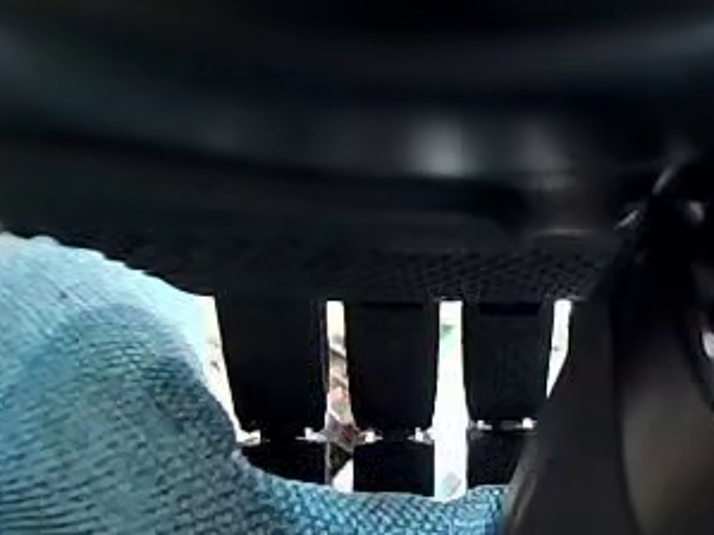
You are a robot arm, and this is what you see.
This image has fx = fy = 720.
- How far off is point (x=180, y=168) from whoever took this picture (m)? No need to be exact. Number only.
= 0.07
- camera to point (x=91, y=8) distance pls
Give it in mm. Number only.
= 62
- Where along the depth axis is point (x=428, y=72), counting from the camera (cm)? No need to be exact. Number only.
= 6
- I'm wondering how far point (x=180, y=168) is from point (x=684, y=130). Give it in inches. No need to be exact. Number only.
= 2
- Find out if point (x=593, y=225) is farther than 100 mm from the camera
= No
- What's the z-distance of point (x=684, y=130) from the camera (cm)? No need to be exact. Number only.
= 6
